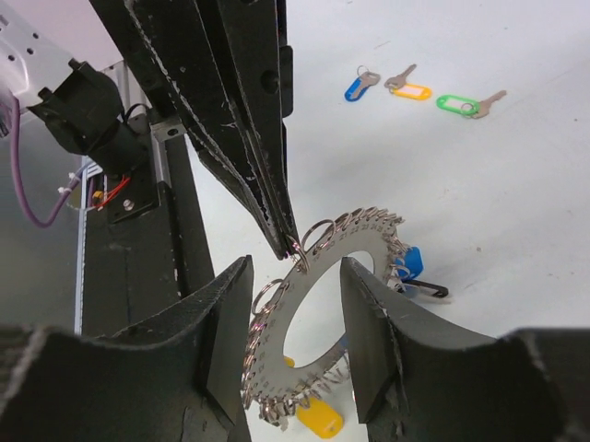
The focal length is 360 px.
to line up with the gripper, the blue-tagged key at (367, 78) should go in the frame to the left.
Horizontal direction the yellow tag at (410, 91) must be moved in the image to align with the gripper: left.
